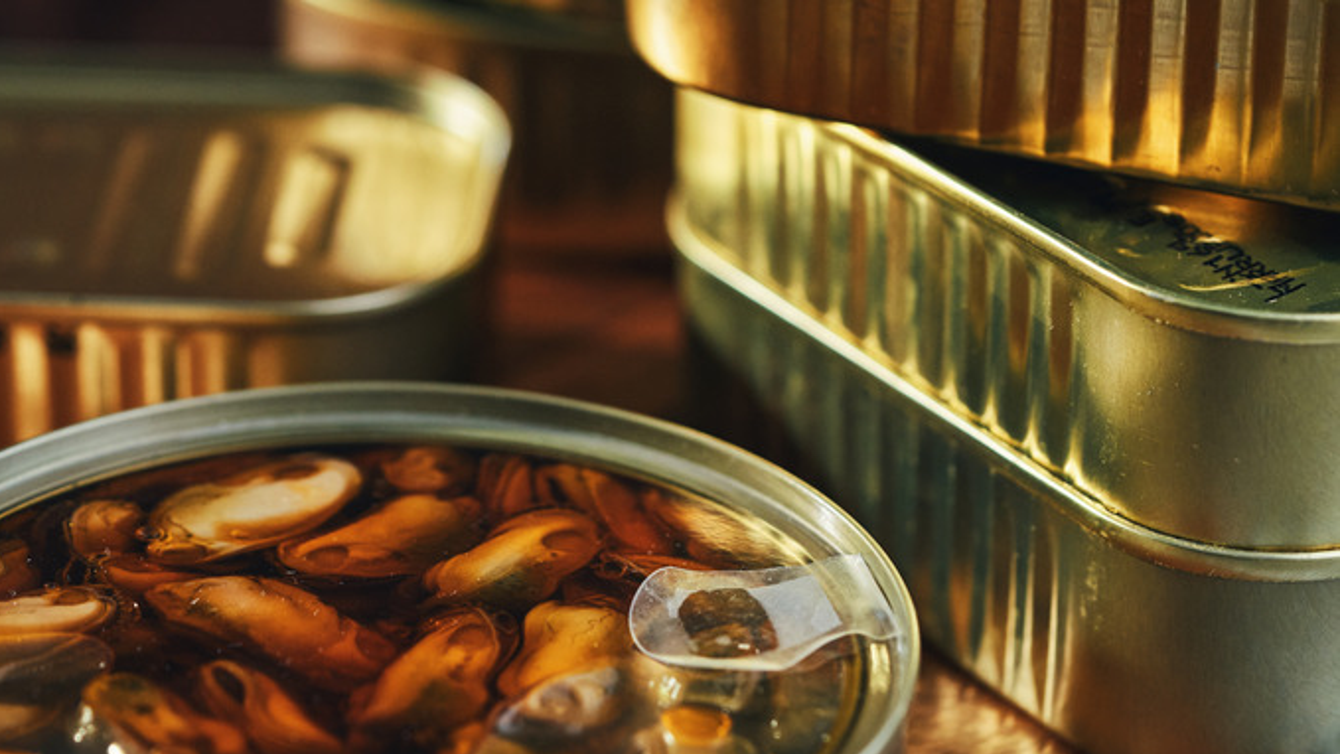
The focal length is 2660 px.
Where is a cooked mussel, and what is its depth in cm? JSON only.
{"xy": [277, 626], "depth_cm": 22.3}
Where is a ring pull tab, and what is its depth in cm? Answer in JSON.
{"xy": [756, 614], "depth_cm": 22.4}
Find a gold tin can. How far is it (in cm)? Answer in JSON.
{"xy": [1042, 561], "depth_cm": 24.4}
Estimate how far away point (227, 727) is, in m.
0.211
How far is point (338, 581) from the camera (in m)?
0.231
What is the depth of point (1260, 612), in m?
0.228
